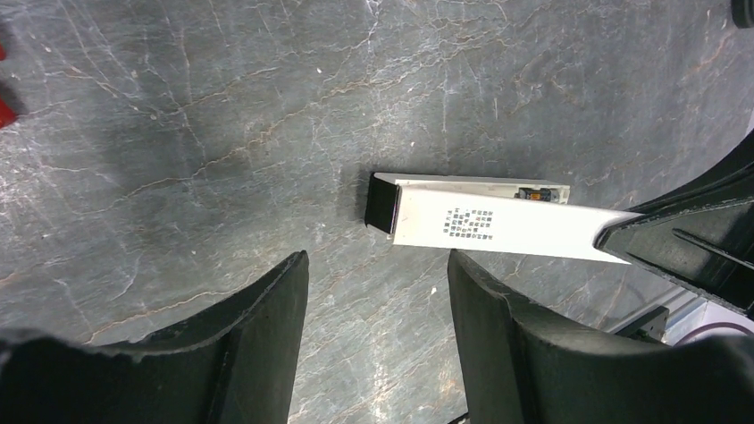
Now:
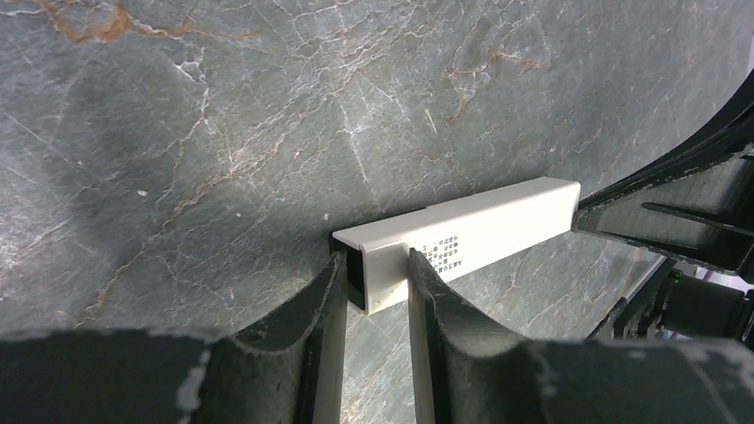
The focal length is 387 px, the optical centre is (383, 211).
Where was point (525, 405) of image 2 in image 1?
on the gripper
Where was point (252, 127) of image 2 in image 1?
[391, 58]
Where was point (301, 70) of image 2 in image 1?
[431, 34]
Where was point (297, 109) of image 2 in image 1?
[420, 59]
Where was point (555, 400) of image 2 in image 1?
on the gripper
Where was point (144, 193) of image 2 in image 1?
[320, 71]
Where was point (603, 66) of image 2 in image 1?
[620, 124]
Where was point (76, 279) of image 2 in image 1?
[264, 109]
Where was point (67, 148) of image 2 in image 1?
[294, 23]
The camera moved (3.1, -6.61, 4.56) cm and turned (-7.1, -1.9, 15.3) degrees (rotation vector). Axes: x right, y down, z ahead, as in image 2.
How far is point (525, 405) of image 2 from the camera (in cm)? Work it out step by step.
Same point in image 1: it moves with the camera, so can't triangulate
Depth ≈ 3.8 cm
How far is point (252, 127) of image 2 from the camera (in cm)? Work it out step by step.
Same point in image 1: (391, 58)
Lens distortion: small
With the camera's turn undone = (391, 58) rotated by (7.1, 1.9, -15.3) degrees = (355, 2)
Disparity in y = 2 - 127 = -125 px
Pixels from centre = 2 - 211 = -209 px
Depth = (focal length · move down - pixels from centre · move ahead) / disparity = (387 · (-6.61) - (-209) · 4.56) / (-125) = (-2558.07 - (-953.04)) / (-125) = -1605.03 / (-125) = 12.8 cm
